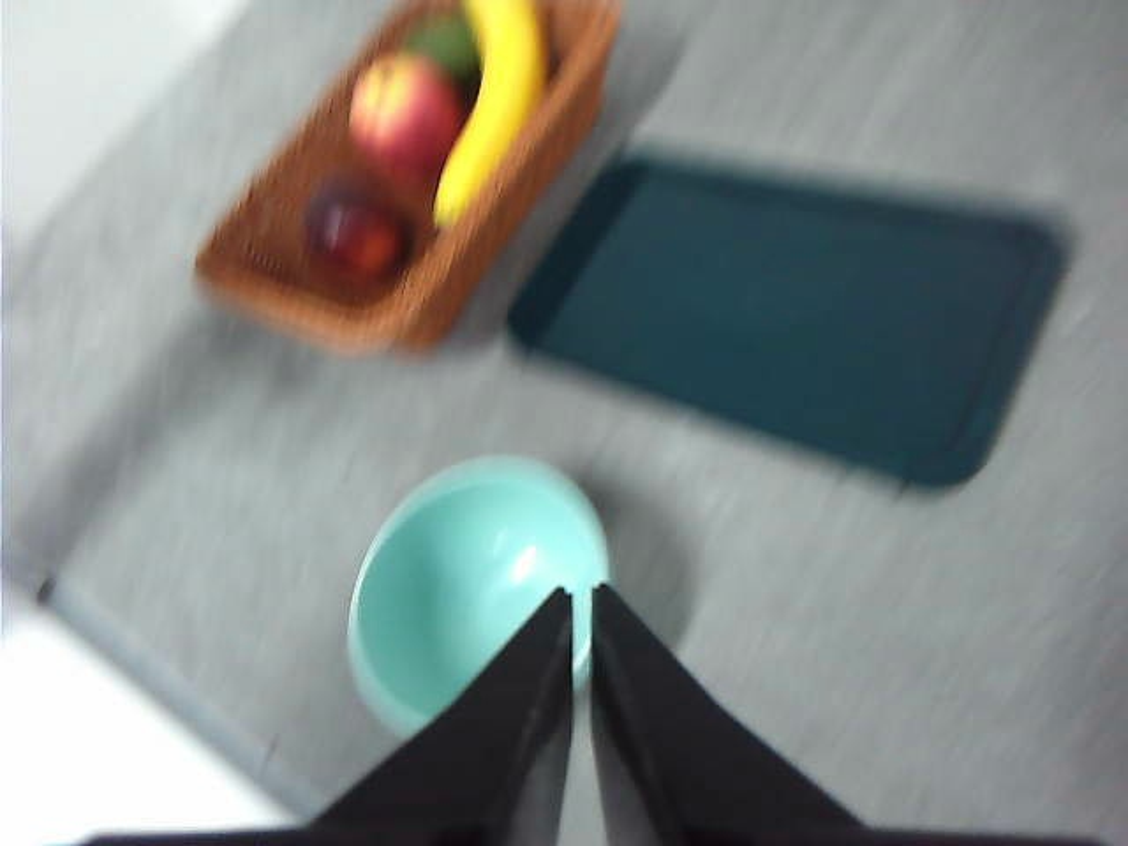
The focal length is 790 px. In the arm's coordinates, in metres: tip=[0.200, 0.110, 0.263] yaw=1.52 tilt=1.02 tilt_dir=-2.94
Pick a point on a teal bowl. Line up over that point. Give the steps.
Teal bowl: at (474, 584)
Where the gripper would land: (801, 825)
Offset right in the picture ≈ -0.144 m
Offset up in the picture ≈ 0.114 m
Picture right, in the arm's axes = (cos(yaw), sin(yaw)) = (cos(1.52), sin(1.52)) = (0.051, 0.999)
Picture up, in the arm's axes = (-sin(yaw), cos(yaw)) = (-0.999, 0.051)
Move = offset right · picture right + offset up · picture up = -0.144 · (0.051, 0.999) + 0.114 · (-0.999, 0.051) = (-0.121, -0.138) m
Goal = tip + move = (0.200, 0.110) + (-0.121, -0.138) = (0.079, -0.028) m
Distance to move = √((-0.121)² + (-0.138)²) = 0.184 m
Lined up already (within 0.02 m)? 0.184 ≥ 0.02, so no
